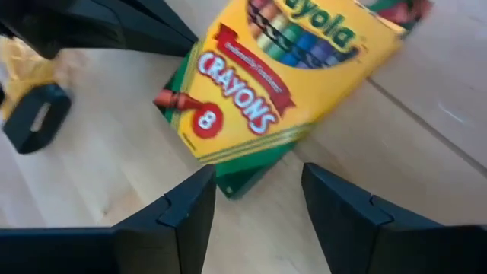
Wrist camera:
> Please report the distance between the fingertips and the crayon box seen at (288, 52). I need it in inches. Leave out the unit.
2.2
